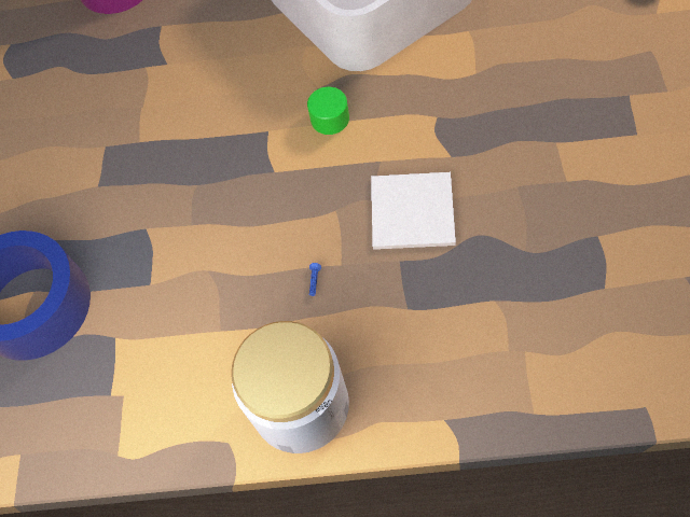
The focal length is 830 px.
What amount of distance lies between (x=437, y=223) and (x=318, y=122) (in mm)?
157

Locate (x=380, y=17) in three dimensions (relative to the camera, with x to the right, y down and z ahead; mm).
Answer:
(34, -233, 800)

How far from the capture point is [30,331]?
0.71m

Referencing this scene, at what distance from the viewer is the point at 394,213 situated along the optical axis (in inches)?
30.34

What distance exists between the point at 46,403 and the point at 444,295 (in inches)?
14.18

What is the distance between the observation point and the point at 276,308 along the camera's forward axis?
2.447ft

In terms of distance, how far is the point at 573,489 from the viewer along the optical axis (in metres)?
1.43

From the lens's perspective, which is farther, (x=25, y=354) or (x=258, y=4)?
(x=258, y=4)

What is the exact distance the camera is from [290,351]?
0.62 metres

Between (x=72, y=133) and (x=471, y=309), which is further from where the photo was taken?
(x=72, y=133)

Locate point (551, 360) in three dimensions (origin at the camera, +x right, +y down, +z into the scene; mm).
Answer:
(176, 87, 699)

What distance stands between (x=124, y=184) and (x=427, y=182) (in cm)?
29.8

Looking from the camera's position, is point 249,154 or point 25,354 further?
point 249,154

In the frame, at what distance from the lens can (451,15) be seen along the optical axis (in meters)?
0.88

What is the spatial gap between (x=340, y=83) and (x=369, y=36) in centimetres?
6.2

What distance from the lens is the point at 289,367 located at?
61.2cm

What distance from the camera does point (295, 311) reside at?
74.3 centimetres

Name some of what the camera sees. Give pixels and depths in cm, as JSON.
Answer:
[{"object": "tile", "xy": [412, 210], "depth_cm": 77.0}, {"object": "cylinder", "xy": [328, 110], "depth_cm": 80.4}, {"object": "jar", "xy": [290, 387], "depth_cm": 60.5}]
